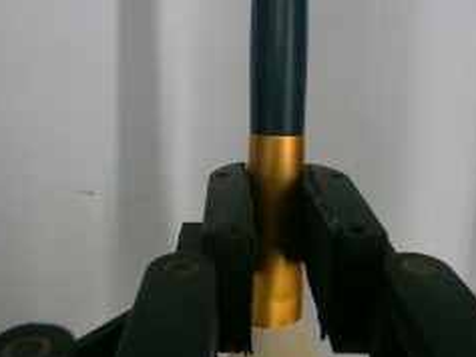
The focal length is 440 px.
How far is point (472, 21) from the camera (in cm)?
17.9
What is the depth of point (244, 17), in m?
0.155
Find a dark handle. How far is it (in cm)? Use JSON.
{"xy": [278, 5], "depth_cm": 7.9}
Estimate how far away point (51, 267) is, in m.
0.153
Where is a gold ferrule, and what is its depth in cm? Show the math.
Location: (276, 159)
Endpoints: (275, 137), (275, 325)
Size in pixels = 325 - 137 = 188 px
Physical size ~ 3.8 cm
Depth = focal length * physical size / size in pixels = 440 * 3.8 / 188 = 8.9 cm
